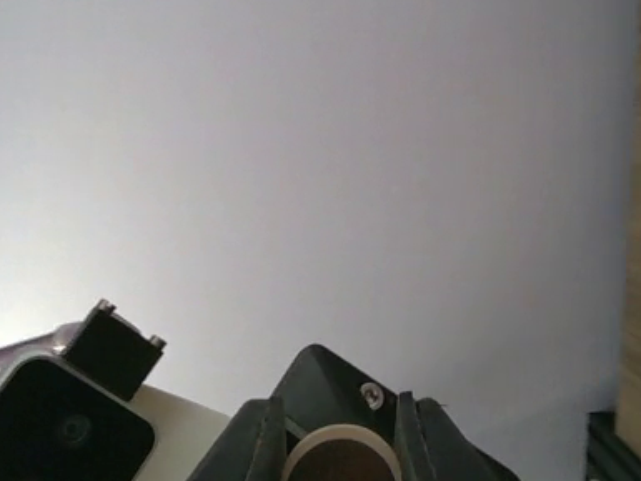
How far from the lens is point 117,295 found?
2.204 ft

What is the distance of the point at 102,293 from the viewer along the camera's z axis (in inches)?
26.41

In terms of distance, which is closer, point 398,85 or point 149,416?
point 149,416

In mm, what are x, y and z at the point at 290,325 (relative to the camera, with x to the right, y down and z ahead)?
(-31, 88, 686)

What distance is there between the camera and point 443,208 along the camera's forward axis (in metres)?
0.67

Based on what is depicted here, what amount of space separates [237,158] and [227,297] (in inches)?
5.63

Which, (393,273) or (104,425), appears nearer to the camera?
(104,425)

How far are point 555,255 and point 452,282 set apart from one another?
11.2 centimetres

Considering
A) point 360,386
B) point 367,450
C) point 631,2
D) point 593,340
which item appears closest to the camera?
point 367,450

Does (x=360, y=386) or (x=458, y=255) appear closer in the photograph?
(x=360, y=386)

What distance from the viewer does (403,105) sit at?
2.141 ft

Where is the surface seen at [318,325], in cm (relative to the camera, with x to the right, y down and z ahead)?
(-0.1, 8.8, 68.7)

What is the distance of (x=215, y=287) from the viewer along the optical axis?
2.215 feet

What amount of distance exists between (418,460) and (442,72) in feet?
2.03

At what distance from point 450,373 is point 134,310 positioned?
1.111 feet

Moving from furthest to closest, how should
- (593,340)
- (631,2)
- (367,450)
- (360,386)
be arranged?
(593,340) > (631,2) > (360,386) > (367,450)

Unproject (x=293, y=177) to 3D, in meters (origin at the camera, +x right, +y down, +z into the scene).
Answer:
(-0.027, -0.065, 0.661)

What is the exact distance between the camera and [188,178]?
0.66 m

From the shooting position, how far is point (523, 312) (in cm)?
69.0

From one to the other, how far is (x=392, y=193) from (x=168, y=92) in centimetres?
24.7

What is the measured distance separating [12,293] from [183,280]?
17.4 cm

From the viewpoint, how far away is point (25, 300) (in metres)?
0.67

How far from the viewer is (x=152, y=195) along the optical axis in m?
0.66
